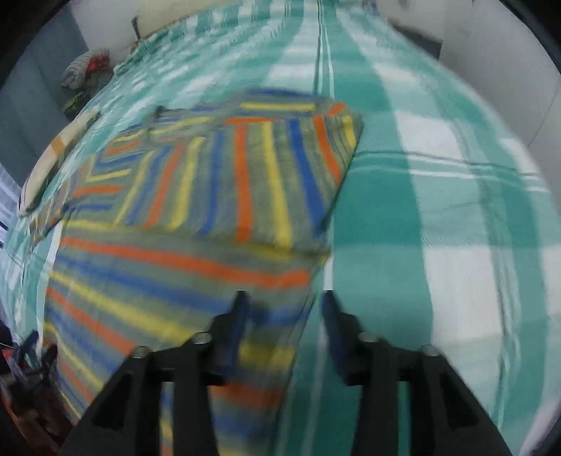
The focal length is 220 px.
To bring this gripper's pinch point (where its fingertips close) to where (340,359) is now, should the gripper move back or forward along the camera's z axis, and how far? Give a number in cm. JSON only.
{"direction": "back", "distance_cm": 5.7}

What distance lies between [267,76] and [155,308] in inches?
12.99

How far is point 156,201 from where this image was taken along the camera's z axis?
6.60 inches

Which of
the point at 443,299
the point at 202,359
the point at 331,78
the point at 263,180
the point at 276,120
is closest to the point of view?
the point at 202,359

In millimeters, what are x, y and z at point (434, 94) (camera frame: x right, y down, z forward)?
(209, -203, 192)

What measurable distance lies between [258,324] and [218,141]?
0.536 ft

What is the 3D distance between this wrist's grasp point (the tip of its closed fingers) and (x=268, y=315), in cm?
1.4

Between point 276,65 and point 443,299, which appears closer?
point 443,299

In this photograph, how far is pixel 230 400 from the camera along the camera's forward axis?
10.1 cm

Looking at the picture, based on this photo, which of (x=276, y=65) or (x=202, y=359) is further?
(x=276, y=65)

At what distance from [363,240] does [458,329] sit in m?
0.093

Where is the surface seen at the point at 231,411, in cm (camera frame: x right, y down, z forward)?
(-3.1, 10.4, 9.8)

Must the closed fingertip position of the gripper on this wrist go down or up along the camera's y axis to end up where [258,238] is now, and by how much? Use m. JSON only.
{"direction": "up", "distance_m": 0.038}

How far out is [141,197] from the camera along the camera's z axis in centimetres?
17.7

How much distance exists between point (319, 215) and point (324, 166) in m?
0.047

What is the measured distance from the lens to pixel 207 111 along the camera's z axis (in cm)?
22.2

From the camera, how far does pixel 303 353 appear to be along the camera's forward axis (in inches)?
4.41

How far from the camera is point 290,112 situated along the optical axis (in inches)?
7.49

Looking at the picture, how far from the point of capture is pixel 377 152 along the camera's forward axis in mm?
164

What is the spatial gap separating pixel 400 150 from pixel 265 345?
0.617 ft

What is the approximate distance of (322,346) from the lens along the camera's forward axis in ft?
0.369

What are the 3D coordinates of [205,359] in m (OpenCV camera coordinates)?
(-0.029, 0.044, 0.067)

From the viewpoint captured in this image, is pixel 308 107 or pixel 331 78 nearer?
pixel 308 107

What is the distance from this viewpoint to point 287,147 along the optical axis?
0.562ft

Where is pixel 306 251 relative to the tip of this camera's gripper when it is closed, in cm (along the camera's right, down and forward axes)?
(1.3, -3.0, 0.4)

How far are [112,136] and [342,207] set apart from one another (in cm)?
42.7

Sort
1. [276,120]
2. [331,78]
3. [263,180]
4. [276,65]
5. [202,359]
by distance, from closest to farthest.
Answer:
[202,359], [263,180], [276,120], [331,78], [276,65]
